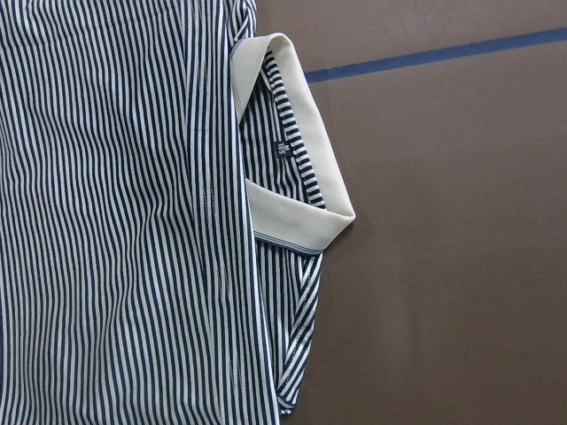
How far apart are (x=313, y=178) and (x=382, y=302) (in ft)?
0.365

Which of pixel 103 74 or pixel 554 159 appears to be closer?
pixel 554 159

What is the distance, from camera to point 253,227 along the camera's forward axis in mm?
334

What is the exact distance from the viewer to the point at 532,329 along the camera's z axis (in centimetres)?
29.9

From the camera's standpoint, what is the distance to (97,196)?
362mm

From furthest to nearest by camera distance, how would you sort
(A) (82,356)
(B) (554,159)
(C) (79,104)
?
(C) (79,104) → (A) (82,356) → (B) (554,159)

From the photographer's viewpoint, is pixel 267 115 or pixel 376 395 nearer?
pixel 376 395

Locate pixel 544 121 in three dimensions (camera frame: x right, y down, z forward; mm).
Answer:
(198, -68, 311)

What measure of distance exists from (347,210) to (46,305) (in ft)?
0.903

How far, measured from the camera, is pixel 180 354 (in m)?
0.332

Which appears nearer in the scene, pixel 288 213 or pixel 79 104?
pixel 288 213

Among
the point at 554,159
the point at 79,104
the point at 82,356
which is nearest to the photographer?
the point at 554,159

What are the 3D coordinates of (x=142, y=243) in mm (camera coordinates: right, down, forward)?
(-120, 27, 346)

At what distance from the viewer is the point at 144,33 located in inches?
14.72

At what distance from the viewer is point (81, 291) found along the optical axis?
356mm

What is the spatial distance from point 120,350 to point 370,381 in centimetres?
20.3

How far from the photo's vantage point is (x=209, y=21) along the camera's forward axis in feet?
1.163

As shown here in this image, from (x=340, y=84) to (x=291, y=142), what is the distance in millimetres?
66

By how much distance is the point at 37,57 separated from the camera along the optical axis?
388 millimetres

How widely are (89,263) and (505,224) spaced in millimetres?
342

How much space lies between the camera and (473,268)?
311 millimetres

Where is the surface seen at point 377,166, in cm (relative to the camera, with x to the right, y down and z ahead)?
(7.5, -3.6, 33.0)

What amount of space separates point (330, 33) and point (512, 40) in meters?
0.143
